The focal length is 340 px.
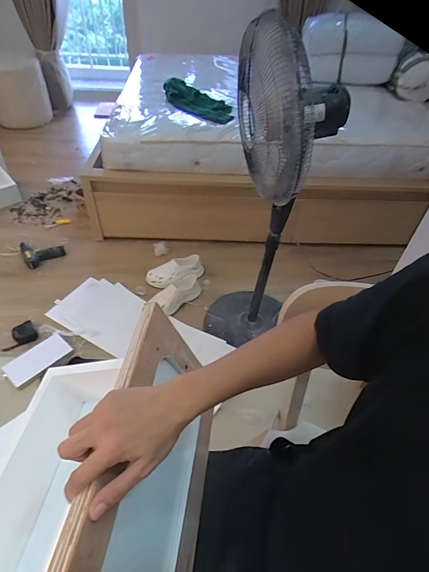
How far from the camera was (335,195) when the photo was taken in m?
1.60

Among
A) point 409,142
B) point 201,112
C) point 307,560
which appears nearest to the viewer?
point 307,560

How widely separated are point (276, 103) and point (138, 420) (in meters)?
0.67

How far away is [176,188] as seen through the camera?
163.1 cm

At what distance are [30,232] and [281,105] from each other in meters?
1.57

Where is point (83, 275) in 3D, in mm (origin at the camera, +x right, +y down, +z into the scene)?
(-646, -53, 1681)

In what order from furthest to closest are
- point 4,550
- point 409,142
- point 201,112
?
point 201,112, point 409,142, point 4,550

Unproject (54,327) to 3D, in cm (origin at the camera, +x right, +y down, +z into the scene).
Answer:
(-67.5, 17.5, 143.7)

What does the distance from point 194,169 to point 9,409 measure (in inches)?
47.79

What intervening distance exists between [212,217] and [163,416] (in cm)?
150.3

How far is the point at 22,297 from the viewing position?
154.2 cm

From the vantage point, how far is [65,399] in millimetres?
661

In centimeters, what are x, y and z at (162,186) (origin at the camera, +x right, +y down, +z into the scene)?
(-24.8, -47.5, 162.6)

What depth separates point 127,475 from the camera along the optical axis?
33.8 centimetres

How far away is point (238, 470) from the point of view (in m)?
0.53

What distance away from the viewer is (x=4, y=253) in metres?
1.71

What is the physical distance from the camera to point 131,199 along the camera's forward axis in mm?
1724

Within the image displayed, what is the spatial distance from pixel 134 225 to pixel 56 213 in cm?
51.1

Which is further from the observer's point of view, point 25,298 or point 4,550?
point 25,298

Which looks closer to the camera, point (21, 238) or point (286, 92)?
point (286, 92)

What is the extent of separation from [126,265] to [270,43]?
1.27 metres

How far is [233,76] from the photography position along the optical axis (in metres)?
2.10
